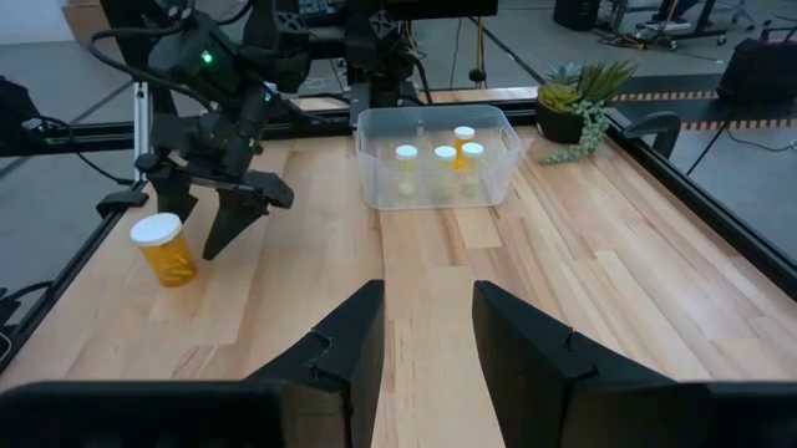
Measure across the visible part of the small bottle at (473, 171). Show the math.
Physical size ≈ 6.4 cm
Edge pixels: (473, 143), (473, 194)
Apparent size = 194 - 143 = 51 px
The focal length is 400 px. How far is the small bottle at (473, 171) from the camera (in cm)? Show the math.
Distance from the camera = focal length * physical size / apparent size = 400 * 6.4 / 51 = 50.2 cm
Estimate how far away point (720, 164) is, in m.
2.29
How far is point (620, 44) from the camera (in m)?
4.07
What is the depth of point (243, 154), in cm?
41.4
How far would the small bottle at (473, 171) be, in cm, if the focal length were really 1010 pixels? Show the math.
Distance from the camera = focal length * physical size / apparent size = 1010 * 6.4 / 51 = 126.7 cm
